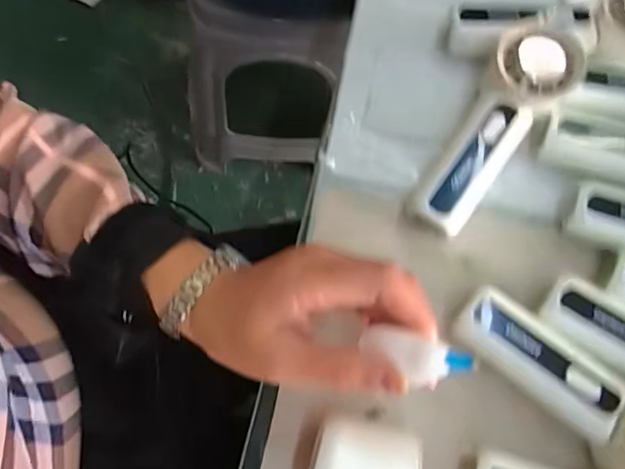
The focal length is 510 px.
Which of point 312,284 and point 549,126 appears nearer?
point 312,284

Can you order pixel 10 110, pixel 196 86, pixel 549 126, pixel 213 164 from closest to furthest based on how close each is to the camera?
pixel 10 110 → pixel 549 126 → pixel 196 86 → pixel 213 164

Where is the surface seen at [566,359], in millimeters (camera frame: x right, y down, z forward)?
(146, 72, 292)

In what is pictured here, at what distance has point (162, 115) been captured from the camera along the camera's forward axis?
119.9cm

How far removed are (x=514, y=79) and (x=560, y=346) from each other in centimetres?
17.4

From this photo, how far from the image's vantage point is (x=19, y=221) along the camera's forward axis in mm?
308

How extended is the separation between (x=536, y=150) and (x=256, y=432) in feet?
0.890

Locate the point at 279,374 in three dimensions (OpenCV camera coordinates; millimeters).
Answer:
(-17, 73, 266)

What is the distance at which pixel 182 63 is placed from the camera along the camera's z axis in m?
1.236

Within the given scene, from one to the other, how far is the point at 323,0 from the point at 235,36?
176mm

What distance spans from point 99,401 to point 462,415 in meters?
0.242

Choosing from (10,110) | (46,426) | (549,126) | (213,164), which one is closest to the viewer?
(46,426)

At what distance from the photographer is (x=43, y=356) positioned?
0.311 metres

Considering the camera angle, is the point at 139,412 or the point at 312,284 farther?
the point at 139,412

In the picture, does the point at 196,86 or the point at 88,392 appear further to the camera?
the point at 196,86

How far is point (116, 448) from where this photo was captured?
356 millimetres

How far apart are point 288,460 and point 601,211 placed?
25.5cm

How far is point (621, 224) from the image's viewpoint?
0.327 metres

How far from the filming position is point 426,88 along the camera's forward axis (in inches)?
15.14

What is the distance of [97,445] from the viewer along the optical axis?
339 millimetres

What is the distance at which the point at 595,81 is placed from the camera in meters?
0.352

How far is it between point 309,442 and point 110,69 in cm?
116.4

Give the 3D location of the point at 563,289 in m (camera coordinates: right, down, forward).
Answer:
(0.155, 0.034, 0.313)
